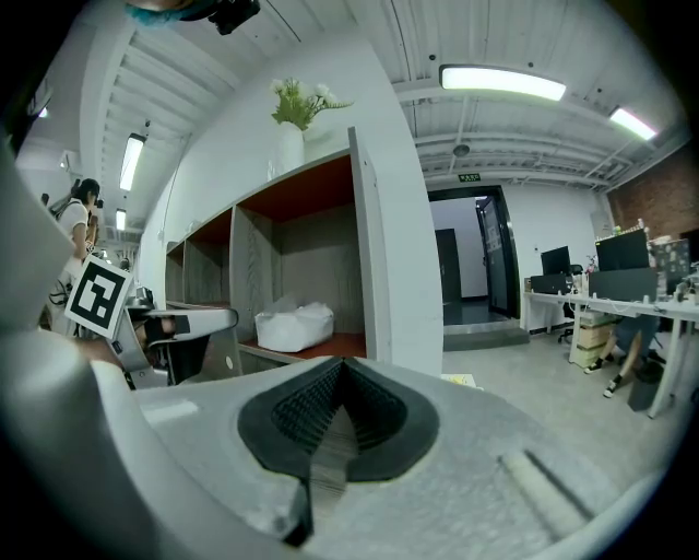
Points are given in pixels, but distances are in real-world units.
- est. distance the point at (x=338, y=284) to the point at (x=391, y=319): 0.123 m
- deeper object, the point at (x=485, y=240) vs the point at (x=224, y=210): the point at (x=485, y=240)
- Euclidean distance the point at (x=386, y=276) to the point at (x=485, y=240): 3.771 m
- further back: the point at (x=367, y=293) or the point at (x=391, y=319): the point at (x=391, y=319)
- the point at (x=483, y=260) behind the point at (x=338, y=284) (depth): 2.553 m
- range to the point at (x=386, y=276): 0.271 m
